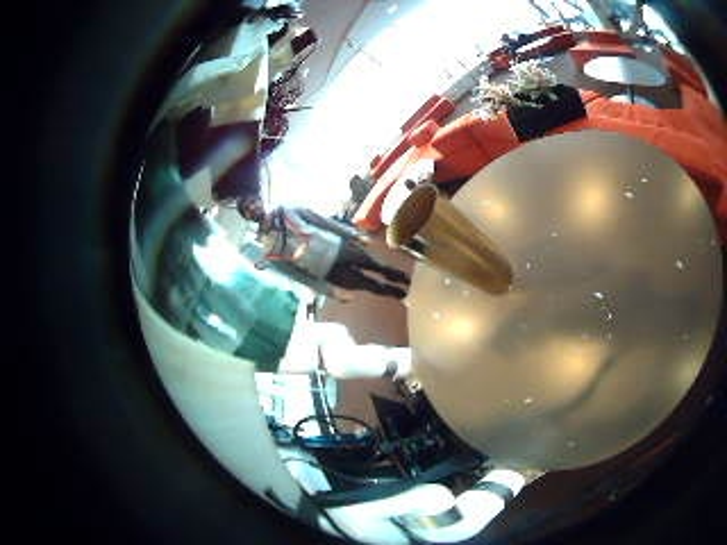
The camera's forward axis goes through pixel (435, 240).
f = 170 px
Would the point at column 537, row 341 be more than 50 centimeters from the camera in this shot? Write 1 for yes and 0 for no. 0
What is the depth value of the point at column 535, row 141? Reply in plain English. From the lens, the point at column 535, row 141 is about 50.0 centimeters away.
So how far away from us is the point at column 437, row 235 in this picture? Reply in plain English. The range from the camera to the point at column 437, row 235 is 21.3 centimeters.
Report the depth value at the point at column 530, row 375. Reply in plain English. The distance from the camera to the point at column 530, row 375 comes out to 24.3 centimeters.
